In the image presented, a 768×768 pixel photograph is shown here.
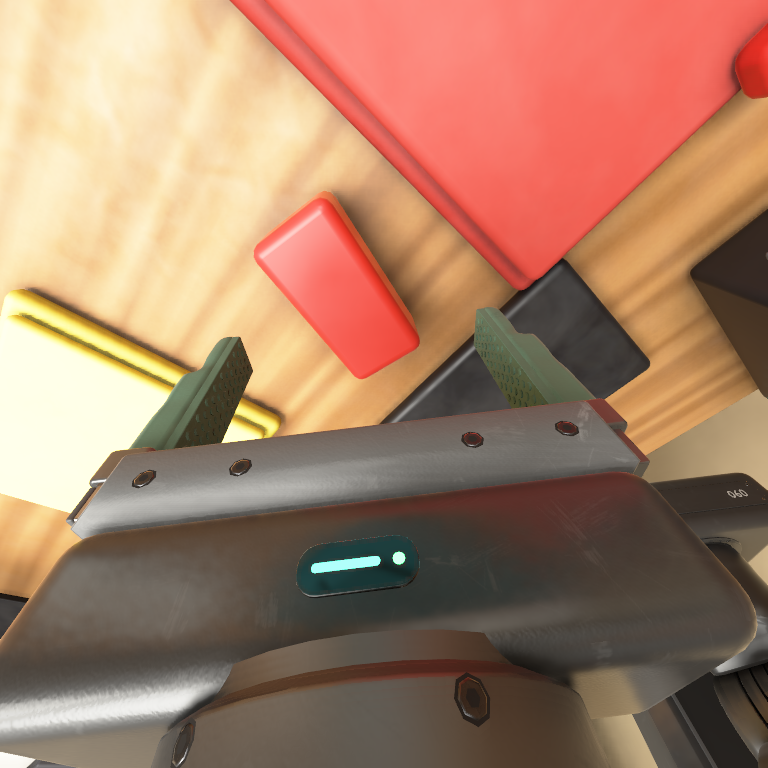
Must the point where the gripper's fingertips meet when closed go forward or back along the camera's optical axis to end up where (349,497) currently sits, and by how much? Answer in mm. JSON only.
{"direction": "back", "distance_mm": 98}

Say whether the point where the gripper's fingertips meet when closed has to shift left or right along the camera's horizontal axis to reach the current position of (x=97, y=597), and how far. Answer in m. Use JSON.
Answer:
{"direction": "left", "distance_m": 0.033}

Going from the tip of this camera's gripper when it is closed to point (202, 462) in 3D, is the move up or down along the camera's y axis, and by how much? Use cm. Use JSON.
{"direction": "down", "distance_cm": 3.9}

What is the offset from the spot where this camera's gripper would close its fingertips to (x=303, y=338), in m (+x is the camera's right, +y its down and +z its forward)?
(-0.059, -0.018, 0.127)

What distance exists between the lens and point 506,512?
0.06 m

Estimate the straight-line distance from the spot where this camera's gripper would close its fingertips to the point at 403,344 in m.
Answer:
0.09

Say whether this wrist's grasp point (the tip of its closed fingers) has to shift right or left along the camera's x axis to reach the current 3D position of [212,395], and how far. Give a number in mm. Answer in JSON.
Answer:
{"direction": "left", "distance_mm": 53}

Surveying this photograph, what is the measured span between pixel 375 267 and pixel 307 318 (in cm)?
5.7

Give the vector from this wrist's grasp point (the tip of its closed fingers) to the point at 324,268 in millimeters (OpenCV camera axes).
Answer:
(-26, -51, 46)

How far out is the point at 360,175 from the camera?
0.732 ft

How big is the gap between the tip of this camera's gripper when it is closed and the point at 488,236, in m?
0.13

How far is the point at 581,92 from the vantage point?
0.585 ft

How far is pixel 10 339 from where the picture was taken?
0.24 meters

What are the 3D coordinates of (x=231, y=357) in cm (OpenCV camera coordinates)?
(-6.6, -1.1, 14.4)

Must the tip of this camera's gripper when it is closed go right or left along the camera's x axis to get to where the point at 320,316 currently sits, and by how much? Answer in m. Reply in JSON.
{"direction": "left", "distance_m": 0.032}

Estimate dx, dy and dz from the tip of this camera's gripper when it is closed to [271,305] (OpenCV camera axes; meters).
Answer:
(-0.080, -0.043, 0.108)

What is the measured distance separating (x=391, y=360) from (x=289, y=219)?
0.375 feet

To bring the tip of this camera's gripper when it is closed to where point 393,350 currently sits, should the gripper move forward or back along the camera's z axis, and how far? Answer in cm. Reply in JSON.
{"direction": "forward", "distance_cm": 8.3}

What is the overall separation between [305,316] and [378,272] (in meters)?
0.06

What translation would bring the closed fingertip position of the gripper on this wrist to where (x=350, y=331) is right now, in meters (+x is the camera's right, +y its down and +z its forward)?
(-0.013, -0.016, 0.072)
